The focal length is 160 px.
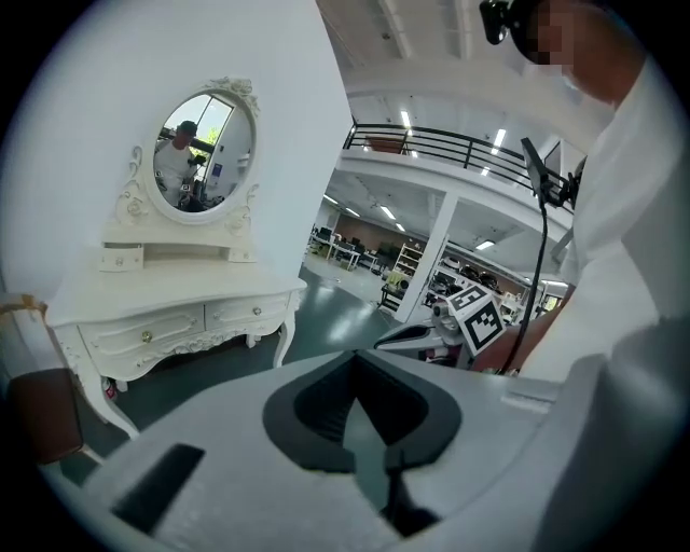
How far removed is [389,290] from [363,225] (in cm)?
328.4

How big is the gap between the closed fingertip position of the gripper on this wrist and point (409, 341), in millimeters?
138

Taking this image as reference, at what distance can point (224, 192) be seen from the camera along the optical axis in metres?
0.70

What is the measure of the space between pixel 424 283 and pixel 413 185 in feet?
6.65

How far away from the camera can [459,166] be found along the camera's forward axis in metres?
2.58

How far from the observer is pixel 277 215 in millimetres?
1063

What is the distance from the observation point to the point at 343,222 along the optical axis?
6090 millimetres

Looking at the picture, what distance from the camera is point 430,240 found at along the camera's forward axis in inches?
110.47

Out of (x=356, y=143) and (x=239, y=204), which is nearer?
(x=239, y=204)

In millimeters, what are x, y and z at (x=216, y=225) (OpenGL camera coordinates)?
(-704, 259, -708)

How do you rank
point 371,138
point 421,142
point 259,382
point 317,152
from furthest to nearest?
point 371,138 → point 421,142 → point 317,152 → point 259,382

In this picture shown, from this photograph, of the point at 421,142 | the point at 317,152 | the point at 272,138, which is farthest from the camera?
the point at 421,142

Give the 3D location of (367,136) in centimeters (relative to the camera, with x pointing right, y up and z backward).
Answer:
(46.7, 343.5, -330.9)

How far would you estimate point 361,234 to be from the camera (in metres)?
6.03

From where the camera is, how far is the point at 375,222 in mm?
5831

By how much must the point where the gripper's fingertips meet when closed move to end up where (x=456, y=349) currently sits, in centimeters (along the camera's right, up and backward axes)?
(13.9, -5.0, -7.6)

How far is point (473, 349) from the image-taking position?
0.17 metres

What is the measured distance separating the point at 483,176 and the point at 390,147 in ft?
6.96

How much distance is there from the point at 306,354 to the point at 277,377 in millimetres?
1515

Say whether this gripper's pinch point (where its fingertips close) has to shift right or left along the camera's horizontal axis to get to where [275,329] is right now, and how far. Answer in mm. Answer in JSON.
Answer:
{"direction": "left", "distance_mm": 381}

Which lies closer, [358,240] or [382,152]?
[382,152]

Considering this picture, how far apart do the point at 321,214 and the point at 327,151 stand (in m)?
4.64

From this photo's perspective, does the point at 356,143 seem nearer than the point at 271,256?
No

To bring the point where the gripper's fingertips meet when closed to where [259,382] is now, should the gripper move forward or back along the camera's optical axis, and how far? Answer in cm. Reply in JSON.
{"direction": "back", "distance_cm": 4.7}

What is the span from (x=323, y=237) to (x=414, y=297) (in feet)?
13.56

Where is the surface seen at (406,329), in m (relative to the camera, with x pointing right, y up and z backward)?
(0.093, -0.087, -0.242)

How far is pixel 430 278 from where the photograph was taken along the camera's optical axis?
2.93 metres
